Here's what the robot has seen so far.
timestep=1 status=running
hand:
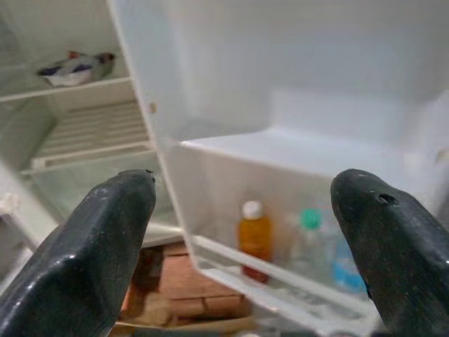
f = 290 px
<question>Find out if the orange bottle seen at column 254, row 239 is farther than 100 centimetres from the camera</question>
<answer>No</answer>
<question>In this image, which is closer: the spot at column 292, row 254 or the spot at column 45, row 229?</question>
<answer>The spot at column 292, row 254</answer>
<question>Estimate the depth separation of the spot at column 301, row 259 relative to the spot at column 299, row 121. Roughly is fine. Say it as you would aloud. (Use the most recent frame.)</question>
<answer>Eleven centimetres</answer>
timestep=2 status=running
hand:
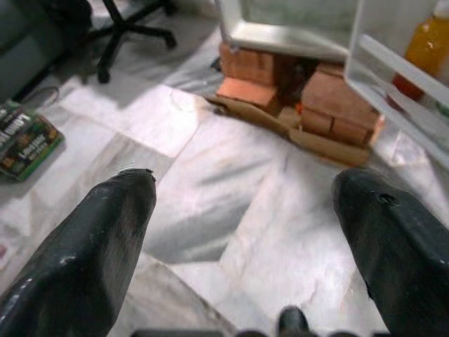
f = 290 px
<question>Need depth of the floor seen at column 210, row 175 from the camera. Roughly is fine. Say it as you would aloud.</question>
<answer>Ninety-three centimetres</answer>
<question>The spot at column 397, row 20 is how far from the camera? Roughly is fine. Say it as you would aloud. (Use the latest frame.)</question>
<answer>Fifty-one centimetres</answer>
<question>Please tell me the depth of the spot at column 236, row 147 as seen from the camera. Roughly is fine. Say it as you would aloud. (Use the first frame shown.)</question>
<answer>Forty centimetres</answer>
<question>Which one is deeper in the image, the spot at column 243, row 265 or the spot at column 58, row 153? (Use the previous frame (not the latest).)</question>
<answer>The spot at column 58, row 153</answer>
